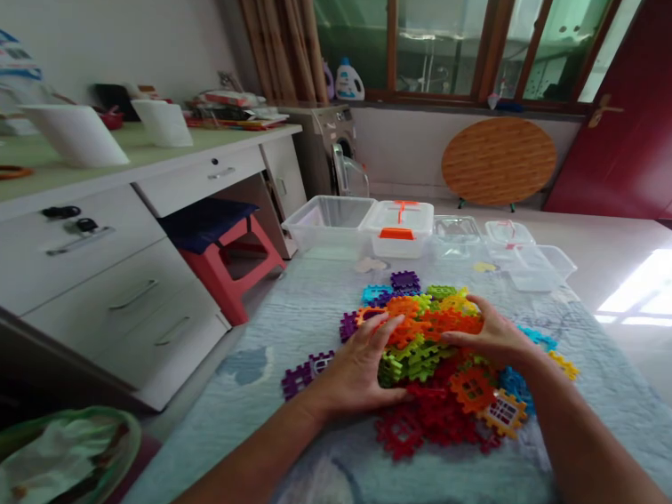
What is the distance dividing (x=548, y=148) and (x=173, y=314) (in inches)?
88.14

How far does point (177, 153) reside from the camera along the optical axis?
32.28 inches

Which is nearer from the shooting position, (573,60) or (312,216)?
(312,216)

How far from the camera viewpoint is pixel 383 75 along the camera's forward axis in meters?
1.688

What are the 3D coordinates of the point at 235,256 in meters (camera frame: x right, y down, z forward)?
(-0.438, 0.019, 1.520)

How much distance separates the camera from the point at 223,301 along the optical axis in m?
1.119

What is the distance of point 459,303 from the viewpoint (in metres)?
0.419

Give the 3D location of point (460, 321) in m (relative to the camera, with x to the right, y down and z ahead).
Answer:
(0.179, 0.136, 0.378)

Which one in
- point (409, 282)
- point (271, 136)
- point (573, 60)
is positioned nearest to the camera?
point (409, 282)

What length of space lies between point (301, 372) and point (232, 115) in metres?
1.199

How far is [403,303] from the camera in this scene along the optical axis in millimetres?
444

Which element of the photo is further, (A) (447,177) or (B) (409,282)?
(A) (447,177)

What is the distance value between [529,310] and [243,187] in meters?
1.085

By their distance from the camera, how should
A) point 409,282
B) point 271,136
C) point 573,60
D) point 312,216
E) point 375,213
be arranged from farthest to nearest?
point 573,60 → point 271,136 → point 312,216 → point 375,213 → point 409,282

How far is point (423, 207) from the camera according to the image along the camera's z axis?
661 millimetres

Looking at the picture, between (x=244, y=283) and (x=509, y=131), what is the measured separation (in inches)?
75.66

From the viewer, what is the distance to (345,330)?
464 millimetres

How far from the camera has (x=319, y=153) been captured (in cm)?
146.8

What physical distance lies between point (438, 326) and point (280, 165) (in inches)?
44.47

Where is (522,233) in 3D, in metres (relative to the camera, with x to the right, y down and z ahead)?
(0.436, -0.053, 0.560)

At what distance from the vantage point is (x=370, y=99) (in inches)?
71.54

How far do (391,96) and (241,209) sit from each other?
1603mm
